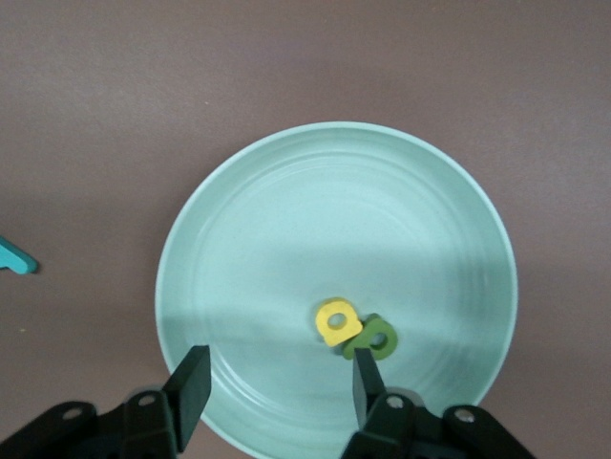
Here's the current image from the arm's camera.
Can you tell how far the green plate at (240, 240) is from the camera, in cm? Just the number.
21.3
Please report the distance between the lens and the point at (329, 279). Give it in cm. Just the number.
22.1
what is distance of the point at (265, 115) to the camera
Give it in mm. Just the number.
213
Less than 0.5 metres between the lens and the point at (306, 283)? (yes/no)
yes
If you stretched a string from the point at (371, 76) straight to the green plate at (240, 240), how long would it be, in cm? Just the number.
12.1
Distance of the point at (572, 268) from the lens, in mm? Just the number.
232
